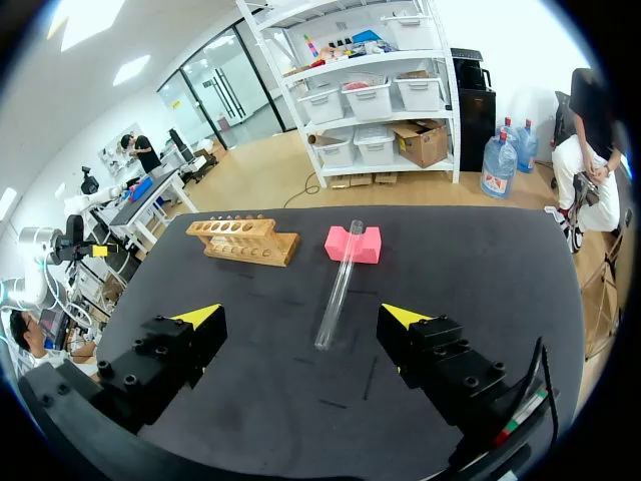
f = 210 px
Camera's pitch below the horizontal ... 46°
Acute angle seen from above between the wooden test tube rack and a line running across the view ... 14°
